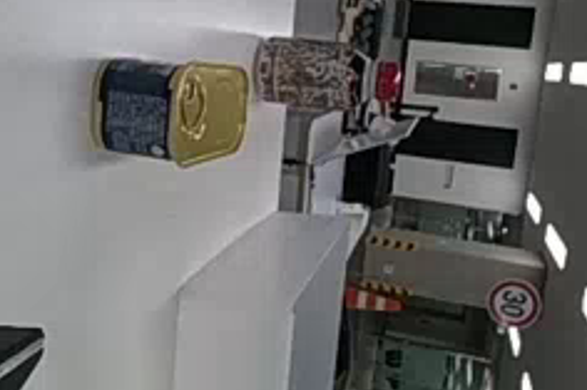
need width of the red-rimmed round sign located at (516, 304)
I need it in metres. Leave out the unit.
=> 0.44
Pick the nearer of the gold tin located at (207, 85) and the red-rimmed round sign located at (516, 304).
=> gold tin
